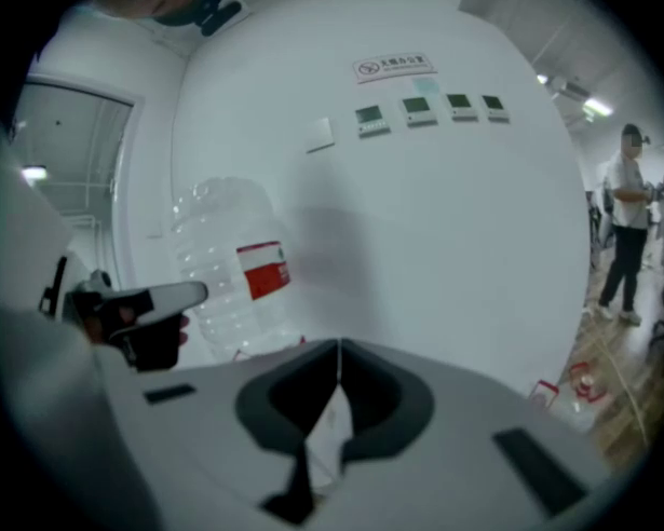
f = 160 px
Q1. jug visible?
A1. Yep

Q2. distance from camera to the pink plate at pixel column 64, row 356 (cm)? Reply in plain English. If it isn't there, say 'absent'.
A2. absent

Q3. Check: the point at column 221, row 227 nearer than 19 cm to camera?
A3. Nope

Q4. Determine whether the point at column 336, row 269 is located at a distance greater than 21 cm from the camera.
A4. Yep

